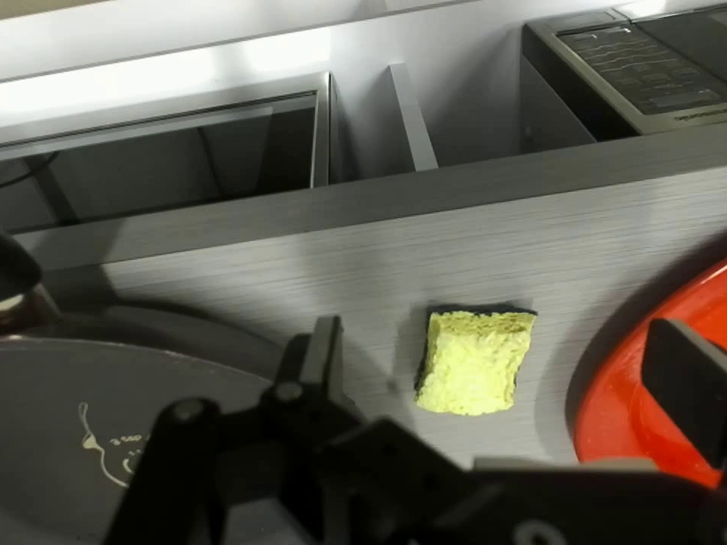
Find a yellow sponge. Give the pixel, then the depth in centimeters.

<475, 366>, 28.0 cm

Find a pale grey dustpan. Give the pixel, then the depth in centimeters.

There isn't a pale grey dustpan in this view.

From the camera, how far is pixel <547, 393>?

32.3 cm

